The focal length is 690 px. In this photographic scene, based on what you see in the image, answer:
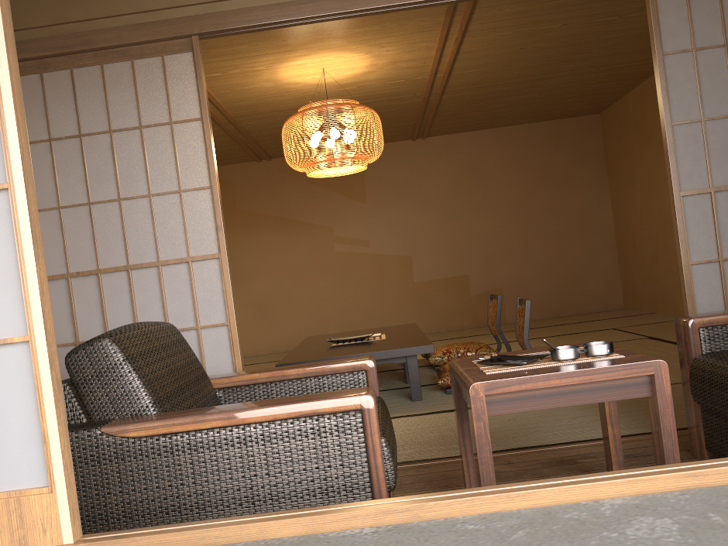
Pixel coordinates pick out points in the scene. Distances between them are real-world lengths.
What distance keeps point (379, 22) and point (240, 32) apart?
189cm

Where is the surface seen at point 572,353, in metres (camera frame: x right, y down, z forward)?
(0.61, 0.24, 2.01)

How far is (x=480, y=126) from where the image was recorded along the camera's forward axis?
861cm

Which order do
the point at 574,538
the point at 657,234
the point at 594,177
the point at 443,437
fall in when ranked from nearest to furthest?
the point at 574,538, the point at 443,437, the point at 657,234, the point at 594,177

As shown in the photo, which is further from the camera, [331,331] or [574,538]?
[331,331]

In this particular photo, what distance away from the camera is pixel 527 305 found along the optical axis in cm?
440

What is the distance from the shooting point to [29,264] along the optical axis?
4.13ft

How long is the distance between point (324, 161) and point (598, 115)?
16.5ft

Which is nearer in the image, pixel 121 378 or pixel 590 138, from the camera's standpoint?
pixel 121 378

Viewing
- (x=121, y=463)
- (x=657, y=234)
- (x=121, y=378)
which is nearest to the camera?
(x=121, y=463)

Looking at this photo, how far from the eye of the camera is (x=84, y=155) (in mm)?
2951

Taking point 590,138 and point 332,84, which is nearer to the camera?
point 332,84

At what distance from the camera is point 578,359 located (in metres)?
2.03

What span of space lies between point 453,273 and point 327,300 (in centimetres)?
166

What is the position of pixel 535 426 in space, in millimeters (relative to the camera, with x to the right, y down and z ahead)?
(833, 745, 3330)

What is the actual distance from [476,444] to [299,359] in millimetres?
2619

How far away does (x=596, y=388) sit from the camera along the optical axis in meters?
1.89

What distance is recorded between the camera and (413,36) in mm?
4995

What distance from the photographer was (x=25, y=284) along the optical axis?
1.26m

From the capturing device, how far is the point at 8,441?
270 centimetres

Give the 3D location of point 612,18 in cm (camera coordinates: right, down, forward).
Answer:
(186, -190, 520)

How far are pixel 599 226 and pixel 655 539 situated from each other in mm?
8233

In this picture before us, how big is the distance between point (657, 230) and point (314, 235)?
4063 millimetres
